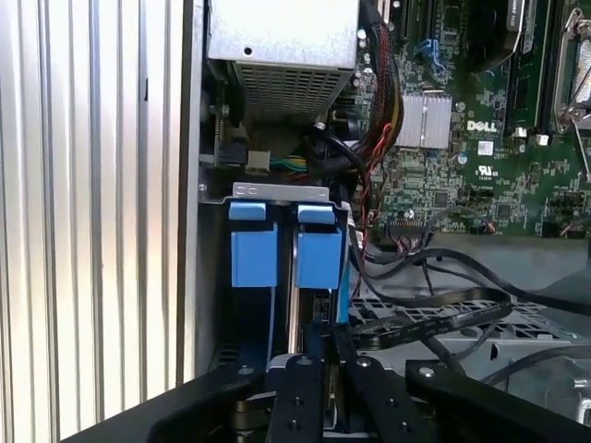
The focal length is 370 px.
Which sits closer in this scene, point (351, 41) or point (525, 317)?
point (351, 41)

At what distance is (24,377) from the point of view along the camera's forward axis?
314mm

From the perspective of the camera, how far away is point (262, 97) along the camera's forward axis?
207 mm

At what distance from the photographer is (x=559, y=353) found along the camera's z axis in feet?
0.685

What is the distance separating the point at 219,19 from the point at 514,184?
0.283 m

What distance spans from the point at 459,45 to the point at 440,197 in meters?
0.126

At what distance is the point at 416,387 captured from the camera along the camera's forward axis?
0.327ft

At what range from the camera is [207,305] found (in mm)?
188

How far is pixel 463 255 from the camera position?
32.7 cm

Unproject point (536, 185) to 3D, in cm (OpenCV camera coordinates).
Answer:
(21.2, -3.6, 31.8)

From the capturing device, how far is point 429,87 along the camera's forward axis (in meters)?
0.299

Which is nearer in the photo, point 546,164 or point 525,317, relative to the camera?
point 525,317

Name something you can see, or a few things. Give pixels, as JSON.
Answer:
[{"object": "black flat disk wire", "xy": [434, 317]}]

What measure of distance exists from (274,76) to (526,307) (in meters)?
0.287

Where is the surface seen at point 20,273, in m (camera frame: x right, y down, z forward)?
(-0.232, 0.040, 0.306)

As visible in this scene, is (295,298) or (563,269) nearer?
(295,298)

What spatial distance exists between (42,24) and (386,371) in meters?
0.360

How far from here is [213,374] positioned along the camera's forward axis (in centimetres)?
10.4
